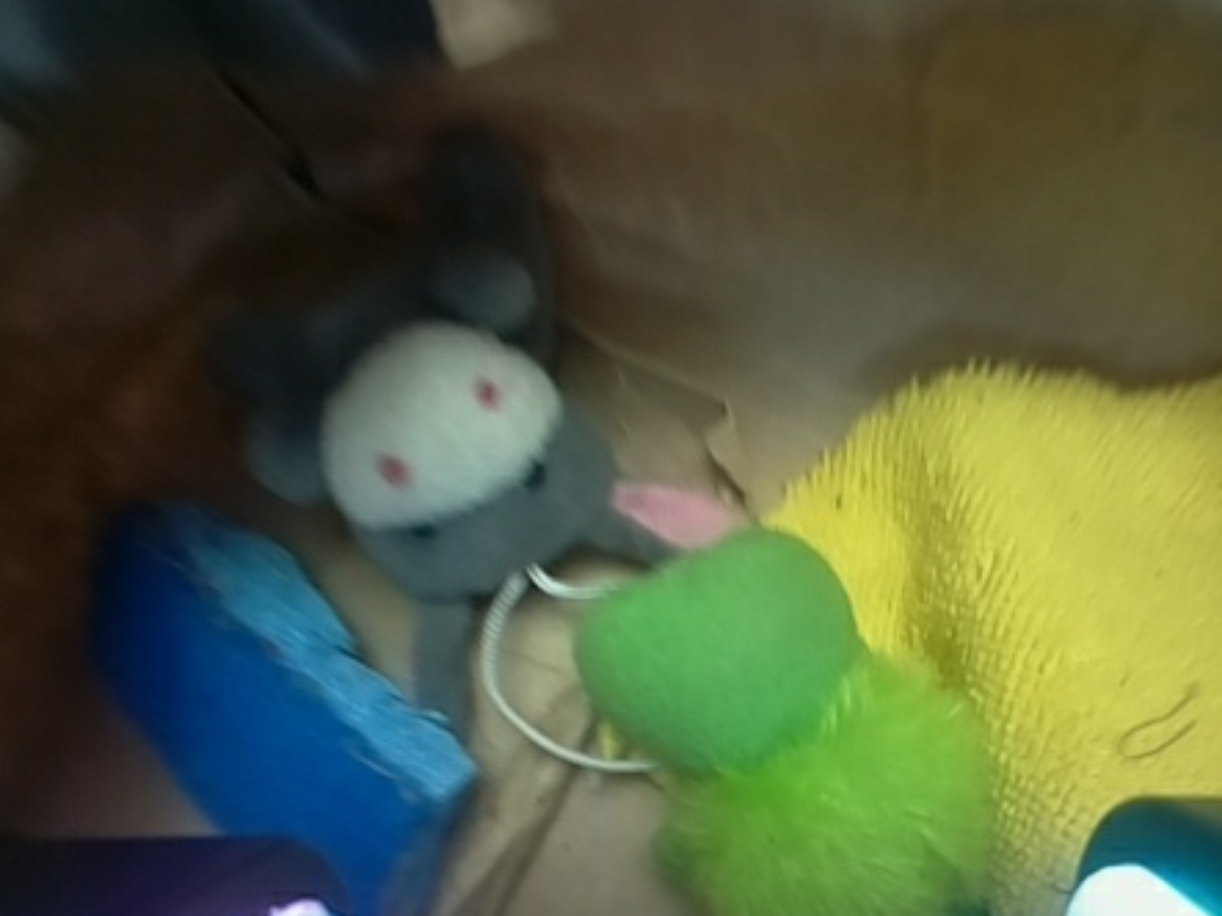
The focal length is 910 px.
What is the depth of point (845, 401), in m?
0.15
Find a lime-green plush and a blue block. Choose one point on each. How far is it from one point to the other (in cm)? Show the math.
Lime-green plush: at (798, 754), depth ≈ 11.4 cm
Blue block: at (271, 685), depth ≈ 12.6 cm
Offset in the image plane ≈ 7.2 cm
Depth offset = 12.6 - 11.4 = 1.2 cm
Total distance = √(offset in the image plane² + depth offset²) = √(7.2² + 1.2²) = 7.3 cm
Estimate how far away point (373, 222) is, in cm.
14.7
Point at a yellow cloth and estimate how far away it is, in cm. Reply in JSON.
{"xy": [1212, 619], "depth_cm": 12.0}
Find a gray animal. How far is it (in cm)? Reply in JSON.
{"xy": [439, 440], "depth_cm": 11.6}
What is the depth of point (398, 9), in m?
0.07
